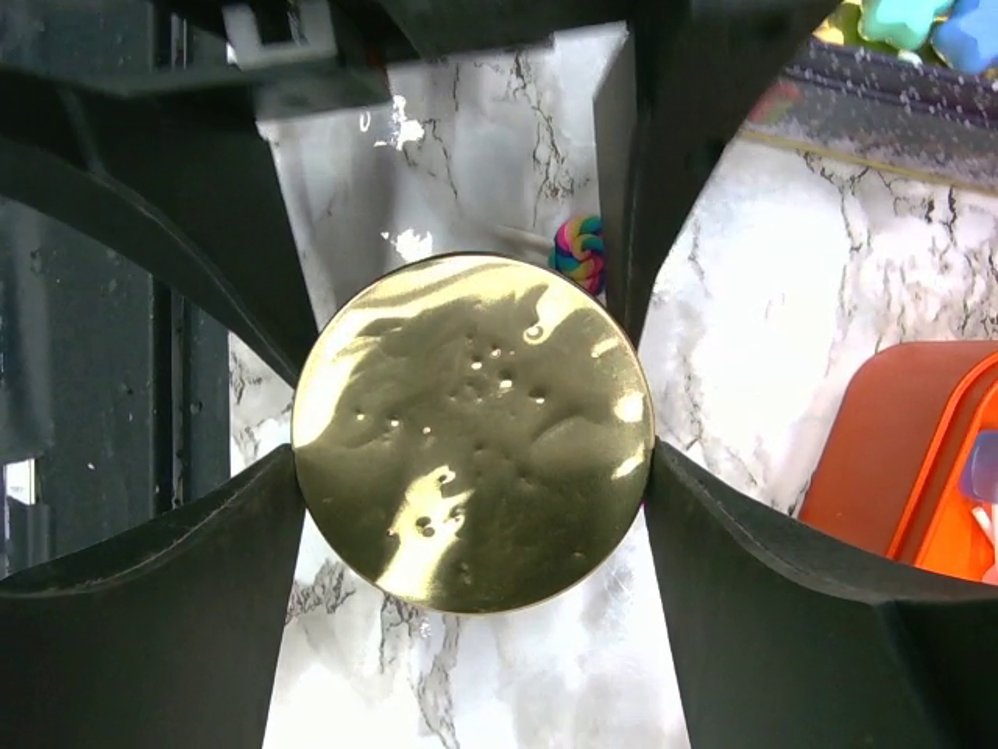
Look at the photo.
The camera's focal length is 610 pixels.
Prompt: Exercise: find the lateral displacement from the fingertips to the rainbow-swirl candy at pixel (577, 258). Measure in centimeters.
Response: 3.0 cm to the right.

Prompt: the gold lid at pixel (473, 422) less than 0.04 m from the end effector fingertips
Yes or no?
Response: Yes.

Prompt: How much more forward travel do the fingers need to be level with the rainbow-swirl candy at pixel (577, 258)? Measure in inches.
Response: 2.8 in.

